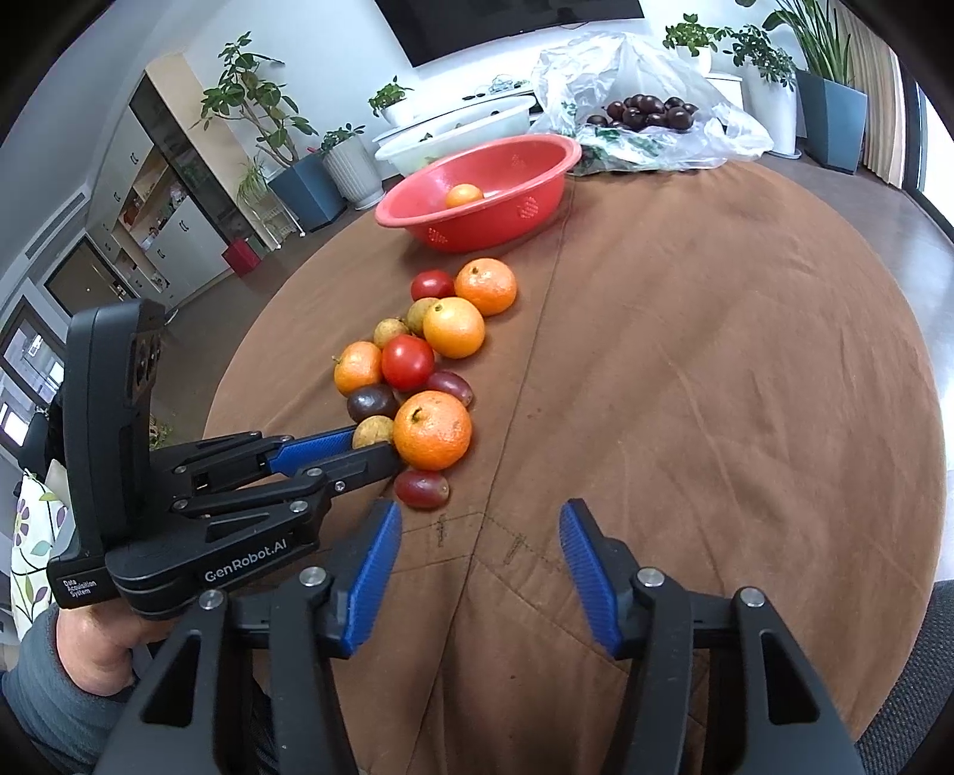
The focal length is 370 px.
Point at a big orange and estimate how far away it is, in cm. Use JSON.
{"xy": [432, 423], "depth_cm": 16.5}
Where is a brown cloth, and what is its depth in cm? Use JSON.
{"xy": [707, 362], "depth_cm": 15.9}
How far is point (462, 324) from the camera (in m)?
0.20
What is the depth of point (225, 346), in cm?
176.1
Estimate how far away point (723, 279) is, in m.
0.18
